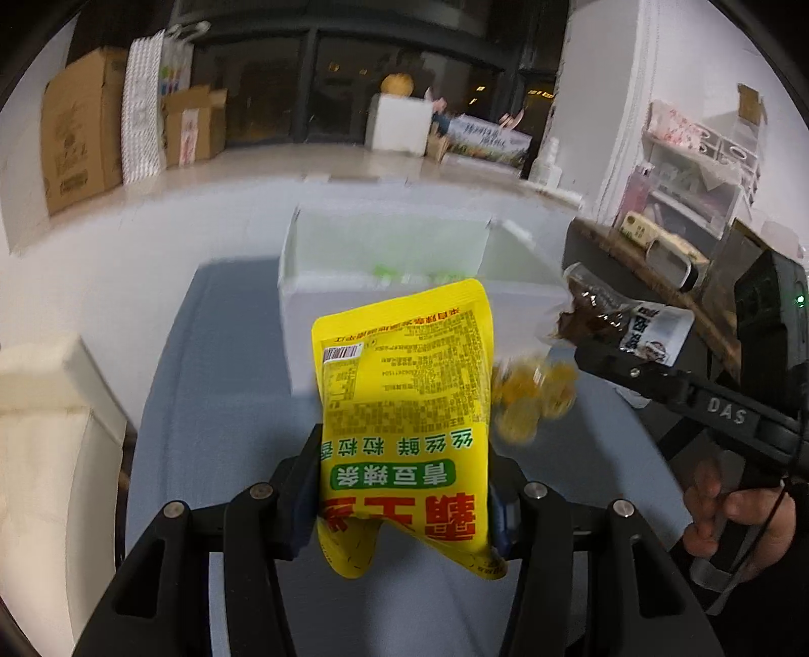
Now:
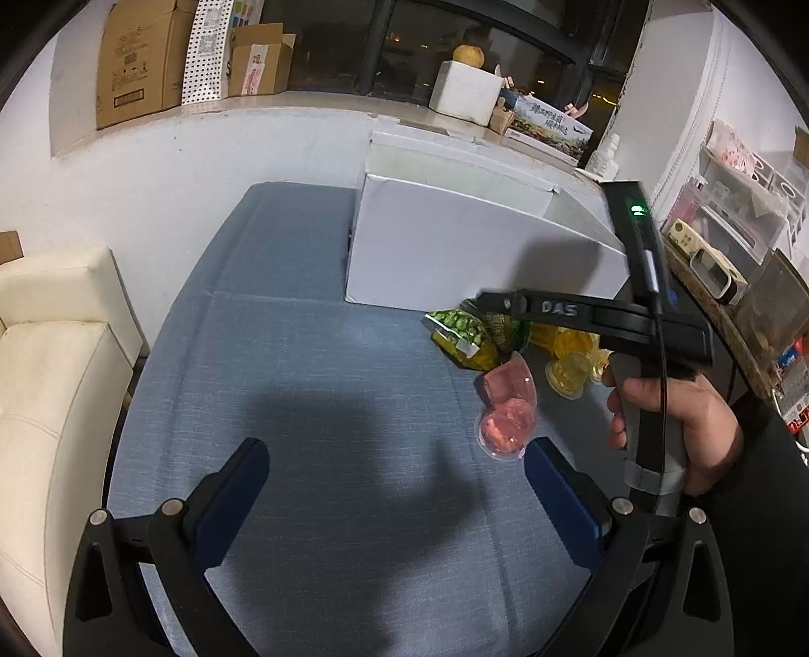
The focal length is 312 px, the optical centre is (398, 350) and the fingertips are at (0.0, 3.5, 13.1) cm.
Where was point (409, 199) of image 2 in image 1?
[324, 301]
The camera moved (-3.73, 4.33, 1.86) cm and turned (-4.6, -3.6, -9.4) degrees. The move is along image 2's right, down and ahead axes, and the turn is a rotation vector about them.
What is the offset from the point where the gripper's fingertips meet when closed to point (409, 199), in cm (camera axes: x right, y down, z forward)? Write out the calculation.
Match in image 1: (324, 301)
Lens distortion: too large to triangulate
Estimated depth ≈ 20.1 cm
Right of the camera ≈ 0.8 cm
Down from the camera ≈ -10.6 cm
Offset = (right, down, depth) - fingertips = (0.8, -10.6, 20.1) - (0.0, 3.5, 13.1) = (0.8, -14.1, 7.0) cm
Between the fingers? no
